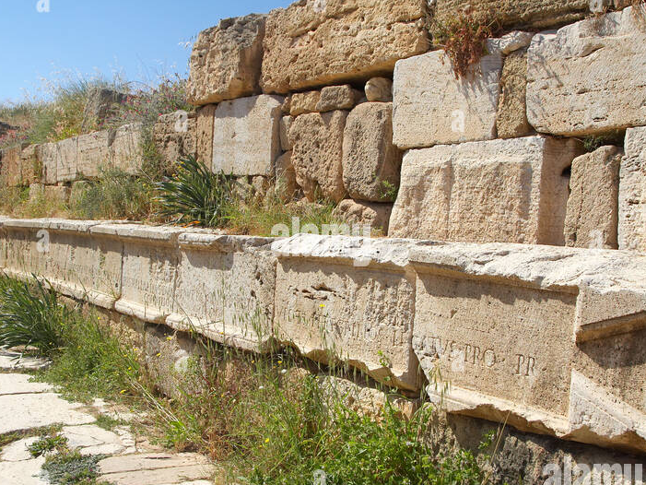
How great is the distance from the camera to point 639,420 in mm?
2356

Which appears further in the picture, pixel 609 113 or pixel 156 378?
pixel 156 378

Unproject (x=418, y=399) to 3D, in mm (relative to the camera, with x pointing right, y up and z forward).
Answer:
(455, -747, 3288)

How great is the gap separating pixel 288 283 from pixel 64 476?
1.59m

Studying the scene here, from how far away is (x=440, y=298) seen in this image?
3.16m

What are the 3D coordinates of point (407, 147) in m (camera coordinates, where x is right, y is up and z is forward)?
(0.52, 0.58, 4.30)

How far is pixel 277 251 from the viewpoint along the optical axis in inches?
162

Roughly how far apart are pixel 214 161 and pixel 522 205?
3283mm

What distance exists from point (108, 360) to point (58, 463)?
1.80 m

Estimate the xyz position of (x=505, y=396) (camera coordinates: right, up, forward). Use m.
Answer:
(0.75, -0.63, 2.84)

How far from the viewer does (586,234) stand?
338 cm

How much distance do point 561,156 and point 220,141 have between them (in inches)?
130

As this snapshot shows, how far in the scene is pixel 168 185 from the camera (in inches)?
240

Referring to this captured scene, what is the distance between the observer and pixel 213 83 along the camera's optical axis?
604 centimetres

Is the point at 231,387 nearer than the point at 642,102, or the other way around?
the point at 642,102

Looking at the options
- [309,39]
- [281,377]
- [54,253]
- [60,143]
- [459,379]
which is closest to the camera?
[459,379]

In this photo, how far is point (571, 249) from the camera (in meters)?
2.91

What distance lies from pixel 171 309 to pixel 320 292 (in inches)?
73.9

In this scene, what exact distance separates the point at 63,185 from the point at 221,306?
545 cm

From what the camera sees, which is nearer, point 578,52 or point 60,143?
point 578,52

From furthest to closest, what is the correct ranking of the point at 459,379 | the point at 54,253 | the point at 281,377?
the point at 54,253 > the point at 281,377 > the point at 459,379

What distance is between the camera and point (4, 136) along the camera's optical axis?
13.4m

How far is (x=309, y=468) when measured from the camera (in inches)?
127
